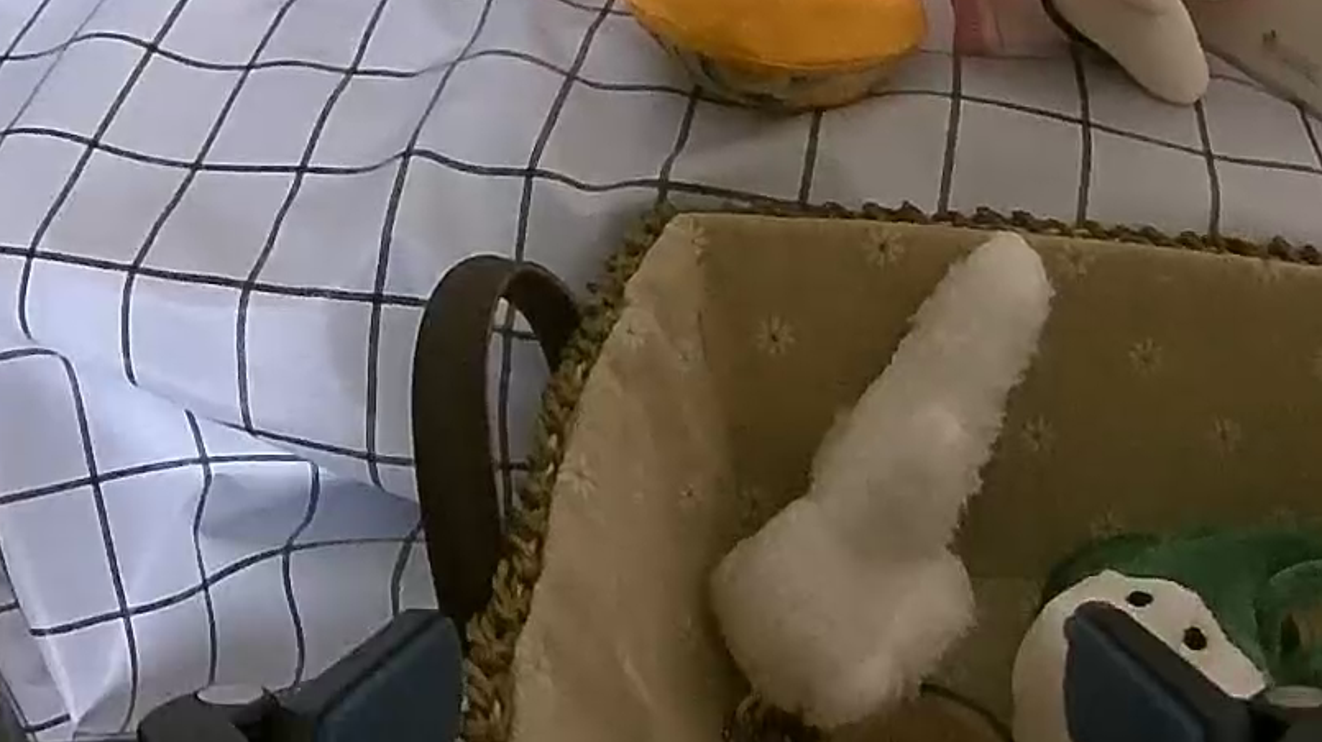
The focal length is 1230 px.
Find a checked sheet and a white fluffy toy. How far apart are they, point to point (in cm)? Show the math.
Checked sheet: pixel (188, 99), depth ≈ 32.0 cm
White fluffy toy: pixel (894, 526), depth ≈ 24.2 cm
Difference in the image plane ≈ 22.0 cm
Depth difference = 32.0 − 24.2 = 7.8 cm
Straight-line distance = √(difference in the image plane² + depth difference²) = √(22.0² + 7.8²) = 23.3 cm
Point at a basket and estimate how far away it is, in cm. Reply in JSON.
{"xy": [582, 460], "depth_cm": 21.5}
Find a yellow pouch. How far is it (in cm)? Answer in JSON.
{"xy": [771, 0], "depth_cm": 28.1}
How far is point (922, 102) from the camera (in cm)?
30.6
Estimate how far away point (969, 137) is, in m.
0.301
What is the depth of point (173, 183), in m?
0.301
